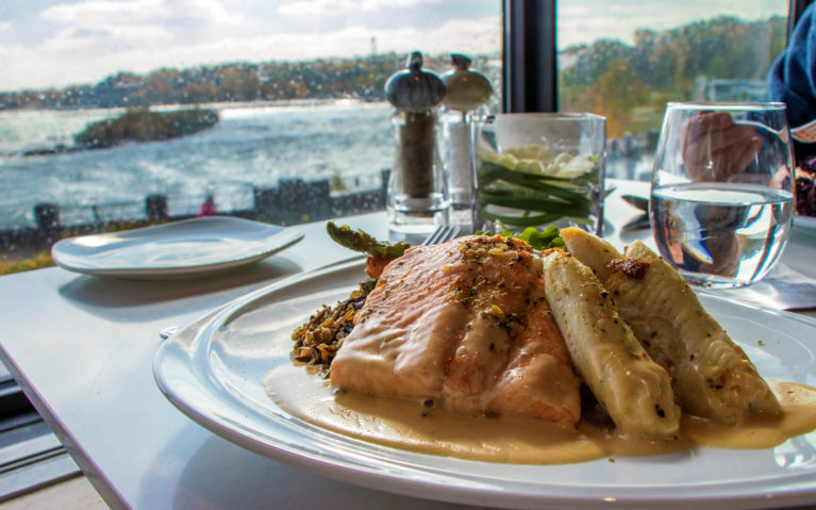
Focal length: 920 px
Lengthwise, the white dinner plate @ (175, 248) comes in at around 17.5 cm.
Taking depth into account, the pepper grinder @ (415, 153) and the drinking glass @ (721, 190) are 24.9 cm apart.
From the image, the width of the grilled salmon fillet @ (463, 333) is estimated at 8.9 cm.
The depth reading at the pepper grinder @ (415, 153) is 70.0 cm.
